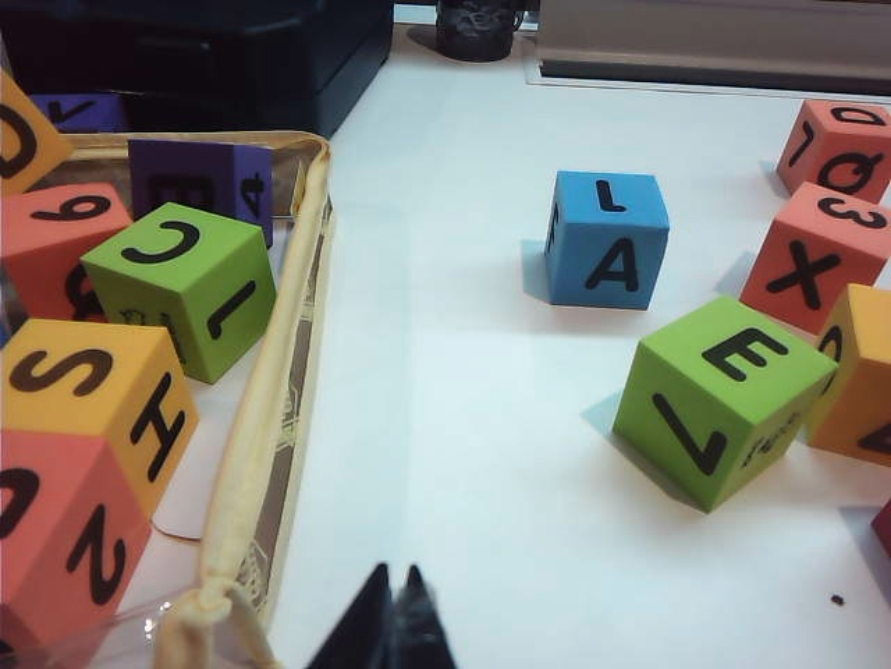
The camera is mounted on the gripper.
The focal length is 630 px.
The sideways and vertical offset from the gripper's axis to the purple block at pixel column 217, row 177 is 4.1 in left and 0.0 in up.
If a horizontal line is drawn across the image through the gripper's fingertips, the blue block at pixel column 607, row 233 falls above it.
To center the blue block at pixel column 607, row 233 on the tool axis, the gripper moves 3.0 in right and 0.9 in down.
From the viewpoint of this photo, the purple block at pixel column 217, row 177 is 11.7 in away.
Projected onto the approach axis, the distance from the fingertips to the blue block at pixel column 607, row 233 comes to 8.6 in.
